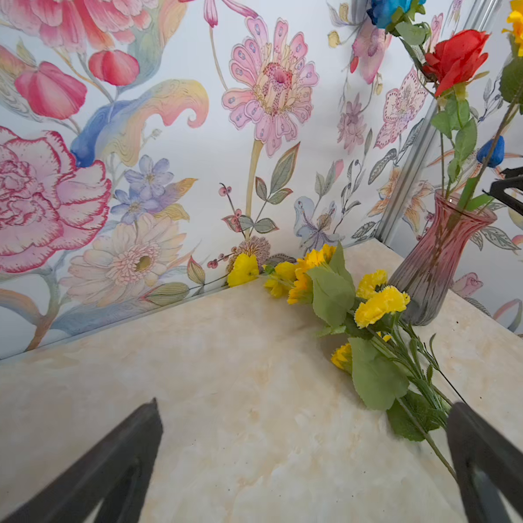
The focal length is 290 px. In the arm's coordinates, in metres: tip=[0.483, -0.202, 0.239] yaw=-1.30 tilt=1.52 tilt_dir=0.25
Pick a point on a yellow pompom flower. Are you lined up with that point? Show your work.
Yellow pompom flower: at (391, 300)
Spot straight below the gripper: below the image
Error right in the image ≈ 0.132 m
Error up in the image ≈ 0.218 m
Image right, in the arm's axes = (cos(yaw), sin(yaw)) = (cos(-1.30), sin(-1.30)) = (0.267, -0.964)
Image up, in the arm's axes = (-sin(yaw), cos(yaw)) = (0.964, 0.267)
Move = error right · image right + error up · image up = 0.132 · (0.267, -0.964) + 0.218 · (0.964, 0.267) = (0.245, -0.069) m
New position = tip + move = (0.483, -0.202) + (0.245, -0.069) = (0.728, -0.271) m
Distance to move = √(0.245² + (-0.069)²) = 0.255 m
Lined up (within 0.02 m)? 0.255 ≥ 0.02, so no
